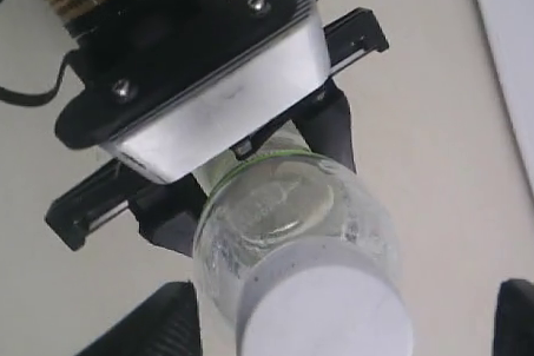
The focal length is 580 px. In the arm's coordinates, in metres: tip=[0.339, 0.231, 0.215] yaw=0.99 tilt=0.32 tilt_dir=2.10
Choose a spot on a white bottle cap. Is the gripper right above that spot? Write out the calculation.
White bottle cap: pixel (324, 350)
Spot straight below the gripper: (346, 316)
Offset right in the picture ≈ -0.005 m
Offset up in the picture ≈ -0.007 m
Picture right, in the arm's axes = (cos(yaw), sin(yaw)) = (cos(0.99), sin(0.99)) = (0.549, 0.836)
Picture up, in the arm's axes = (-sin(yaw), cos(yaw)) = (-0.836, 0.549)
Move = offset right × picture right + offset up × picture up = -0.005 × (0.549, 0.836) + (-0.007) × (-0.836, 0.549) = (0.003, -0.008) m
Goal = tip + move = (0.339, 0.231) + (0.003, -0.008) = (0.342, 0.223) m
Length of the move = √(0.003² + (-0.008)²) = 0.009 m
Lined up (within 0.02 m)? 0.009 < 0.02, so yes
